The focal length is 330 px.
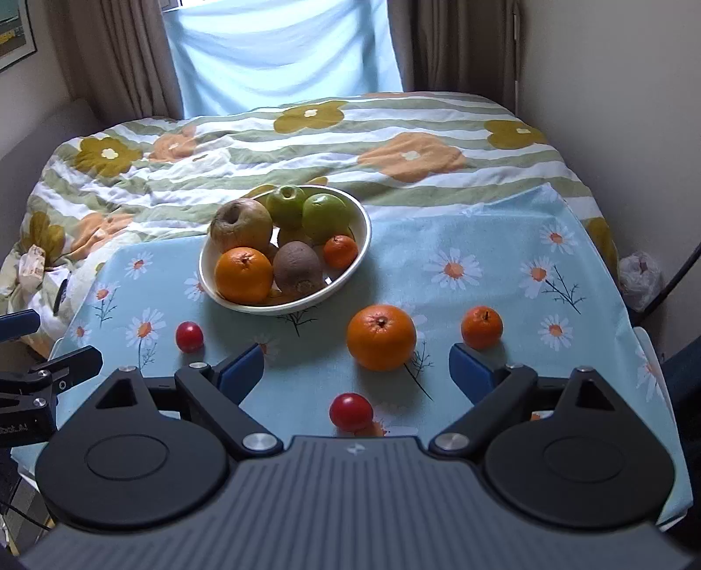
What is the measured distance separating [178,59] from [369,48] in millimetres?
971

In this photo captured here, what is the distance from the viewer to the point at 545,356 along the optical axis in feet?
0.838

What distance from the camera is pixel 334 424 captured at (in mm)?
231

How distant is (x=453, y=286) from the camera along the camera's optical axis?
0.323 metres

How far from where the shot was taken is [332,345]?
29.4 cm

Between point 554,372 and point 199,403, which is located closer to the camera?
point 199,403

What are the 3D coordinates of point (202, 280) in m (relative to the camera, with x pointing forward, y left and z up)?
(0.317, 0.160, -0.011)

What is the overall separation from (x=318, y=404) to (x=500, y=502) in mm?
235

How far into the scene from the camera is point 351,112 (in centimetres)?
104.7

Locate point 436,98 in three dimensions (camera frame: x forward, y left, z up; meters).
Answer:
(1.109, -0.316, 0.663)

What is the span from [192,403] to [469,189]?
0.743 meters

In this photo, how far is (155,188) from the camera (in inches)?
36.31

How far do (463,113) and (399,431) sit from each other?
1103 millimetres

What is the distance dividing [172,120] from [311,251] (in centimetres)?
152.6

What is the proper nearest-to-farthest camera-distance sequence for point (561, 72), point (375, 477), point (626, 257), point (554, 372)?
point (375, 477)
point (554, 372)
point (626, 257)
point (561, 72)

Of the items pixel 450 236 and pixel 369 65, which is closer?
pixel 450 236

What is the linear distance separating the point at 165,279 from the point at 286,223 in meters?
0.180

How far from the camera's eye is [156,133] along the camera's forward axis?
1204 millimetres

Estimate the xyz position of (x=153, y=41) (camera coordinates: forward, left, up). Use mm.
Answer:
(1035, 953, 1084)

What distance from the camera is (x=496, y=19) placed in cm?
98.1

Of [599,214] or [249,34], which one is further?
[249,34]

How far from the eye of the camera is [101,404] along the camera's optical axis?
6.1cm

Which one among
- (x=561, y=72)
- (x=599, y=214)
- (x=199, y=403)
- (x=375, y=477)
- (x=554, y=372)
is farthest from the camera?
(x=561, y=72)
